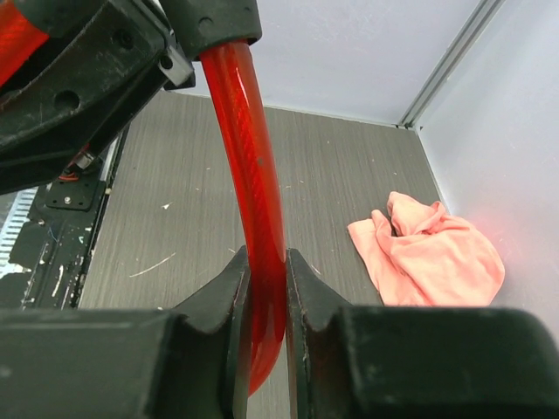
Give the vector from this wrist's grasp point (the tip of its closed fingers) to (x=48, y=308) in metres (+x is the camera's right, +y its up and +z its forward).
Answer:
(-0.322, -0.119, 0.337)

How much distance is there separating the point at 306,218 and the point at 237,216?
0.448ft

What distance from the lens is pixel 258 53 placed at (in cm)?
79.1

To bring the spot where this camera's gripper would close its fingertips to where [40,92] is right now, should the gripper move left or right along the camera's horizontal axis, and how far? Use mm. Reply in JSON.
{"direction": "left", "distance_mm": 86}

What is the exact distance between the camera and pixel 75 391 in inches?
1.17

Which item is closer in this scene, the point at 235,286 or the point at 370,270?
the point at 235,286

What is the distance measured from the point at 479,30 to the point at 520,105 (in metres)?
0.220

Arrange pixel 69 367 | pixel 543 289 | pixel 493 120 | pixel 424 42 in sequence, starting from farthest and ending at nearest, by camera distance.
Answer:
pixel 424 42 > pixel 493 120 > pixel 543 289 > pixel 69 367

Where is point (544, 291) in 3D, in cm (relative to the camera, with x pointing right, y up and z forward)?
(45.0, -13.1, 56.6)

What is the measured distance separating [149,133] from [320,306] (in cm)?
71.0

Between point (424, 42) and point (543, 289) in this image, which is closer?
point (543, 289)

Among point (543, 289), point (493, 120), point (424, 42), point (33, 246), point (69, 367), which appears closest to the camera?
point (69, 367)

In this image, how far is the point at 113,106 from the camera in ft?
0.503

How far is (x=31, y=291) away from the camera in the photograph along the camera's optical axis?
0.494m

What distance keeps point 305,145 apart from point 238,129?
72.8 centimetres

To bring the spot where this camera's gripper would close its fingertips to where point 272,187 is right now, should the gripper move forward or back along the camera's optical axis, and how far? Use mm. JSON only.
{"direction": "back", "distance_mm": 54}

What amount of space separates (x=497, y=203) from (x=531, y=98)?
200 mm

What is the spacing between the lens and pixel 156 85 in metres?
0.163

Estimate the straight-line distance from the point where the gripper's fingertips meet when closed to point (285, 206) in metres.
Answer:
0.537

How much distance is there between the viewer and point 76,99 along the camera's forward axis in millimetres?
136

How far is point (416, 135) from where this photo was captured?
3.009 ft

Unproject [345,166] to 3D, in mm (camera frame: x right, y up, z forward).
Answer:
(162, 108, 787)

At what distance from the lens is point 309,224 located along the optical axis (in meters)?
0.672

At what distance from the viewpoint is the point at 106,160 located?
2.134 ft

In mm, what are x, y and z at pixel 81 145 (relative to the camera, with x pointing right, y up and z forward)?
(-93, 33, 165)

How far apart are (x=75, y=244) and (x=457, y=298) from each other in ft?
2.104

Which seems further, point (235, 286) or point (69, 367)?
point (235, 286)
